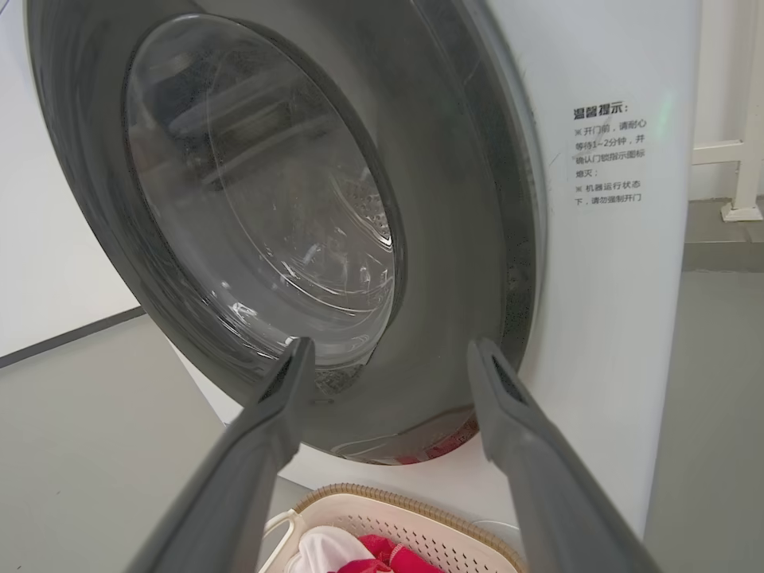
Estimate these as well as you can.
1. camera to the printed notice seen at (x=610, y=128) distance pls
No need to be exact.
18 centimetres.
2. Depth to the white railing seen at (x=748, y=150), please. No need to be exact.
85 centimetres.
